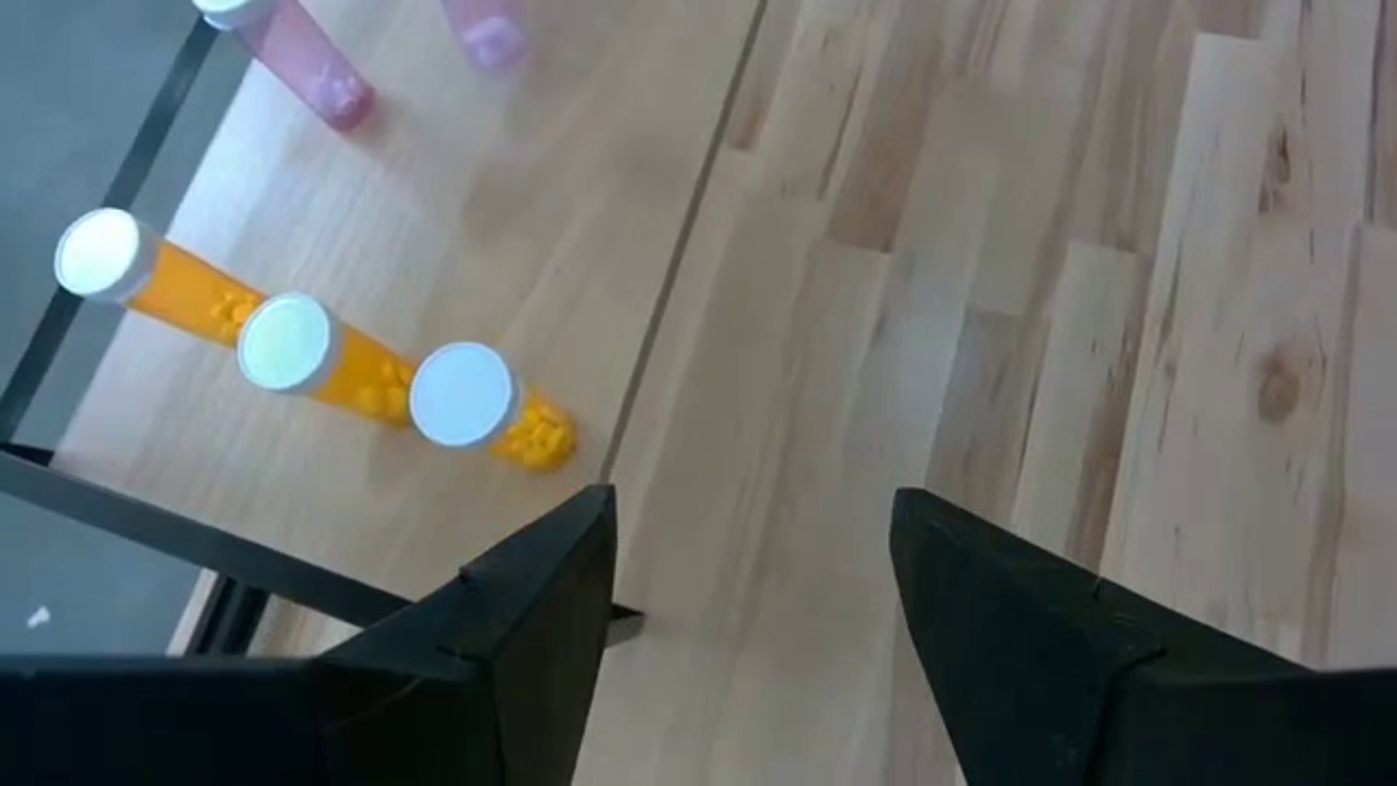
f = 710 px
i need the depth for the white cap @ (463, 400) About 17.0 centimetres.
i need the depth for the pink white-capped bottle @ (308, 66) About 24.7 centimetres.
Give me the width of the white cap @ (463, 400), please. About 2.7 centimetres.
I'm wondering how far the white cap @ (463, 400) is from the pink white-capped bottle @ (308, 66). About 16.3 centimetres.
